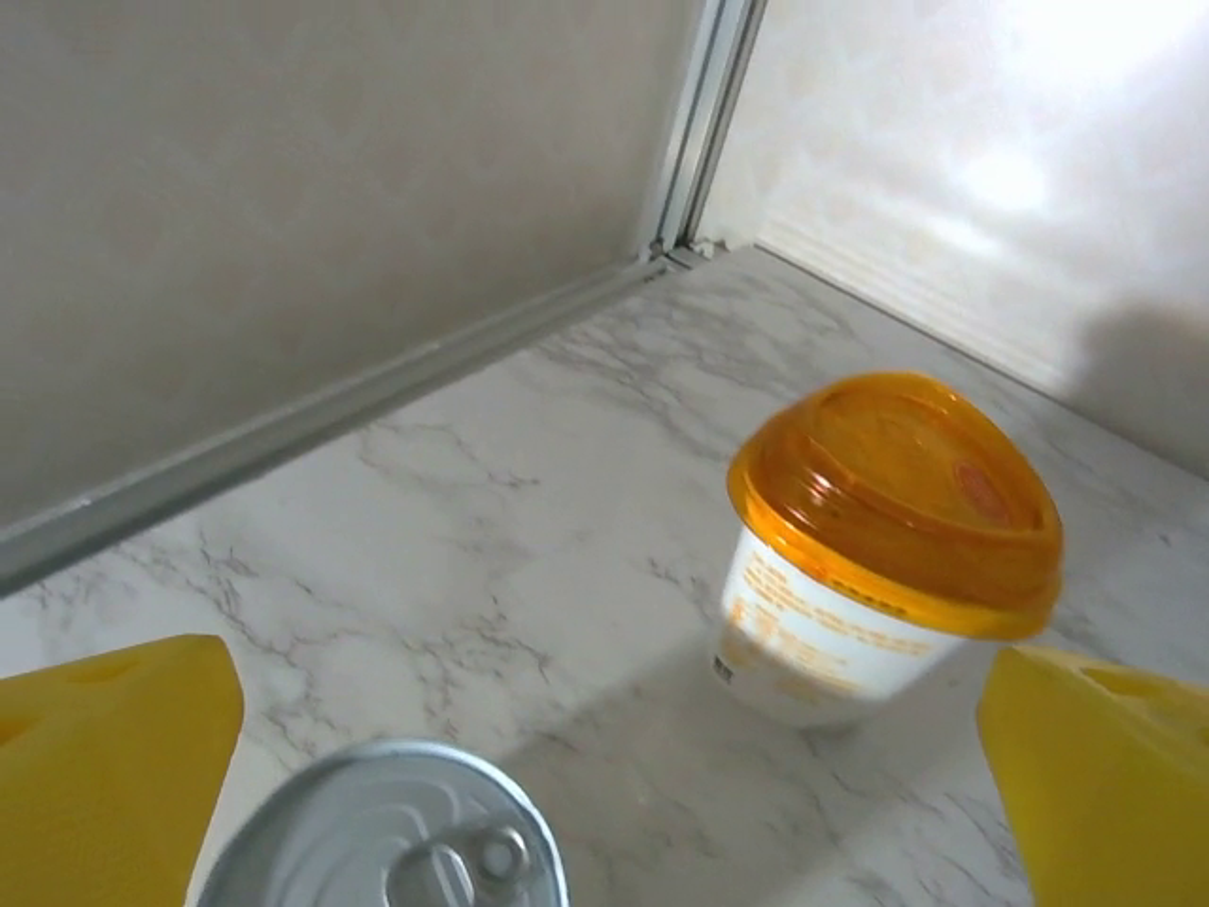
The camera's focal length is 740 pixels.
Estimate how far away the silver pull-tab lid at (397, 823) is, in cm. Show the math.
True span ≈ 6.4 cm
Edge pixels: (244, 823), (546, 823)
Apparent span = 546 − 244 = 302 px
Depth = focal length × true span / apparent span = 740 × 6.4 / 302 = 15.7 cm
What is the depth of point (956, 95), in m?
0.463
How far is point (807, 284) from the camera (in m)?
0.552
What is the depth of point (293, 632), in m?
0.260
